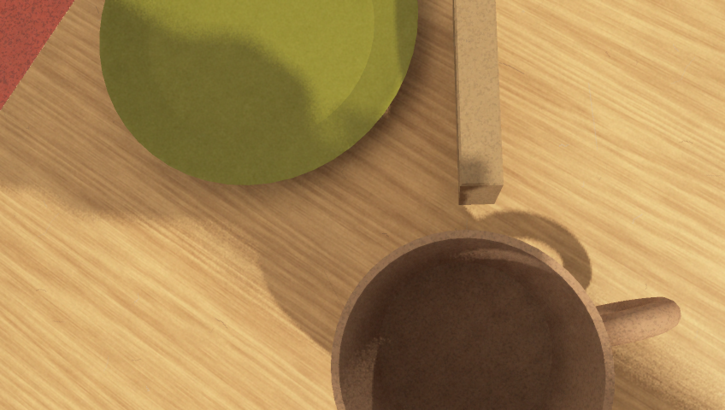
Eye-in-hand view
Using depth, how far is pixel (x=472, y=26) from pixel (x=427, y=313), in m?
0.117 m.

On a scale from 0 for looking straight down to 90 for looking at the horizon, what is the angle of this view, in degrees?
12°.

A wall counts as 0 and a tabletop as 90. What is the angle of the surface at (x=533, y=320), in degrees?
90°.

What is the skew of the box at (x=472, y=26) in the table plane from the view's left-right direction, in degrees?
89°.

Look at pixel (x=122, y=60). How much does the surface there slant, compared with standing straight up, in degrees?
66°.

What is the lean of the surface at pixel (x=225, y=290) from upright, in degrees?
90°.

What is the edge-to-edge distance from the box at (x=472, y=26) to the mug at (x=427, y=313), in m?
0.019 m.

